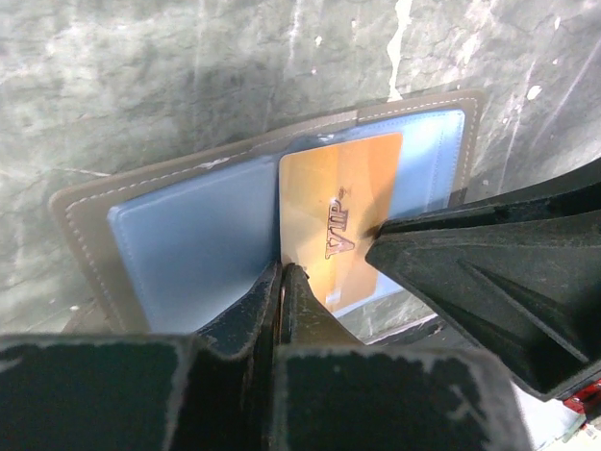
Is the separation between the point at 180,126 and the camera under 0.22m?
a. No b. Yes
b
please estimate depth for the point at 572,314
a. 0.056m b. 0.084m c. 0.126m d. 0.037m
c
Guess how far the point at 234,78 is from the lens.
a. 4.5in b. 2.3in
a
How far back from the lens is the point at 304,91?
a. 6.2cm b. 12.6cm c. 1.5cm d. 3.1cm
b
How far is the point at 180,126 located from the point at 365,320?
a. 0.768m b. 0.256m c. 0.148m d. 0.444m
c
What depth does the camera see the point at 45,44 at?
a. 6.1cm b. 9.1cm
b
